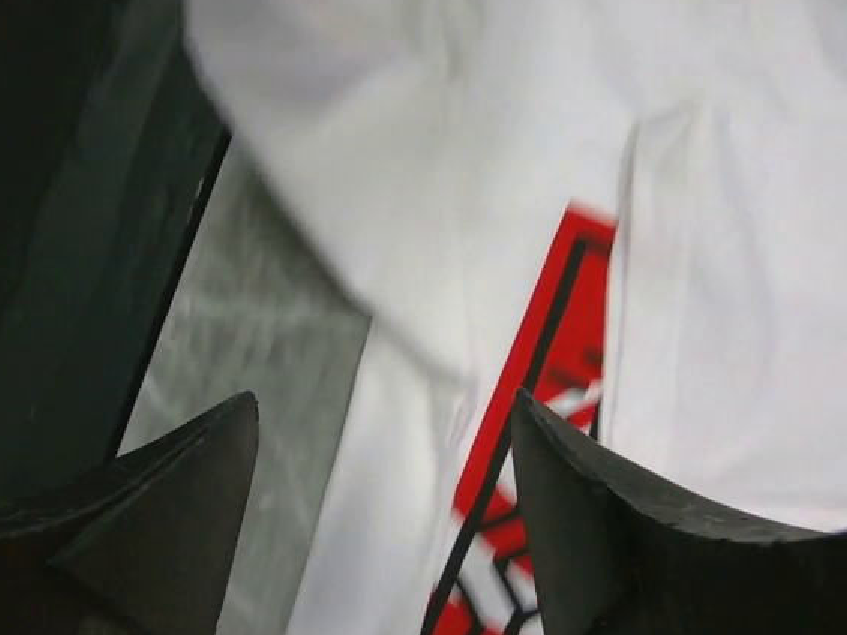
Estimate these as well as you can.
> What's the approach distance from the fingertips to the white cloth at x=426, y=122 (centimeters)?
About 16.3 cm.
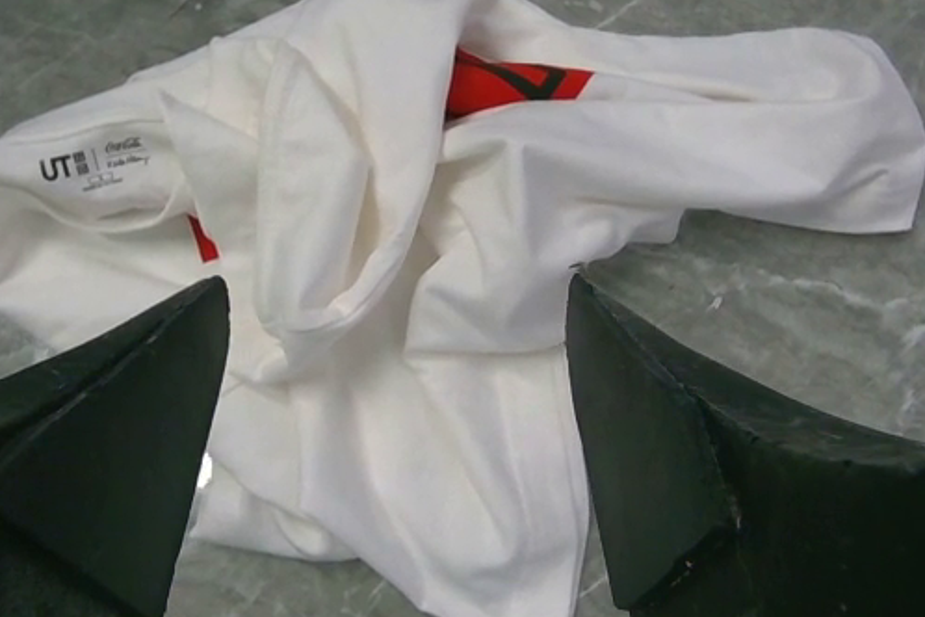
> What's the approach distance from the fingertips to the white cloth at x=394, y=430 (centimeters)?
About 5.0 cm.
